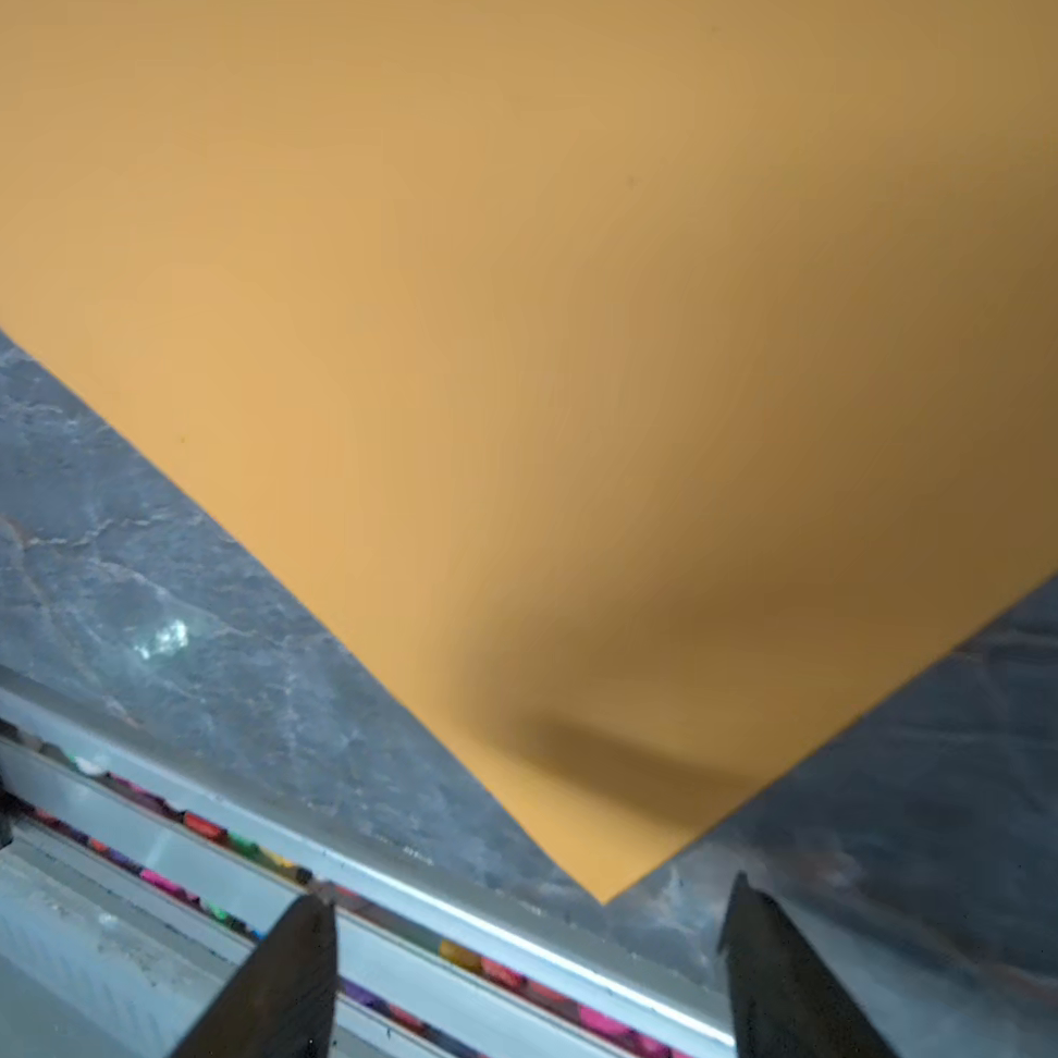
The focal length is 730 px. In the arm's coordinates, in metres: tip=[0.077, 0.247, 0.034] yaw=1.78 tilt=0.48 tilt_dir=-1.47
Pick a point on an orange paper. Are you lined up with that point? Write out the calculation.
Orange paper: at (668, 273)
Spot straight below the gripper: (590, 808)
Gap right in the picture ≈ 0.007 m
Gap up in the picture ≈ 0.075 m
Picture right, in the arm's axes = (cos(yaw), sin(yaw)) = (cos(1.78), sin(1.78)) = (-0.208, 0.978)
Picture up, in the arm's axes = (-sin(yaw), cos(yaw)) = (-0.978, -0.208)
Move = gap right * picture right + gap up * picture up = 0.007 * (-0.208, 0.978) + 0.075 * (-0.978, -0.208) = (-0.075, -0.009) m
Target = tip + move = (0.077, 0.247) + (-0.075, -0.009) = (0.002, 0.238) m
Distance to move = sqrt((-0.075)^2 + (-0.009)^2) = 0.076 m
Lined up (within 0.02 m)? 0.076 >= 0.02, so no
